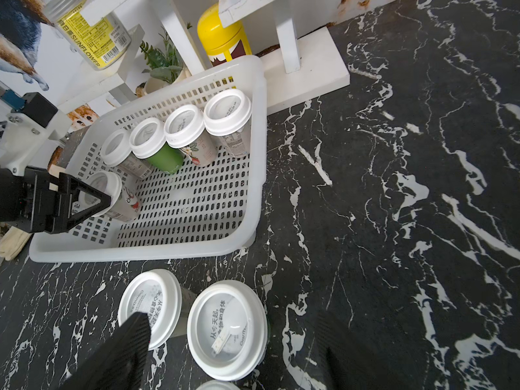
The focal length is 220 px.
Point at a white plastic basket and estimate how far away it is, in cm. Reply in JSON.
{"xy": [201, 205], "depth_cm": 35.2}
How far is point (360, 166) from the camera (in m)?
0.28
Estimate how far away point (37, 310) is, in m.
0.41
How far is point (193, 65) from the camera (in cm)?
37.7
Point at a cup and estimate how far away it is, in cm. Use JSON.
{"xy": [188, 137], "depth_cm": 32.2}
